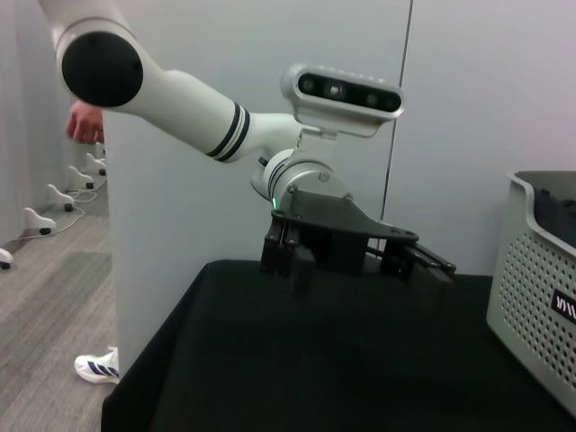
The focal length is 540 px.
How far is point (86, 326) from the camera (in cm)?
216.8
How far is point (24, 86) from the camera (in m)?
3.091
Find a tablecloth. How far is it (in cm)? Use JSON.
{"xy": [297, 369], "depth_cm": 58.2}
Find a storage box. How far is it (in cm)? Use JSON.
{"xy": [535, 271], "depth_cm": 57.1}
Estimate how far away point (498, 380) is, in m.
0.592
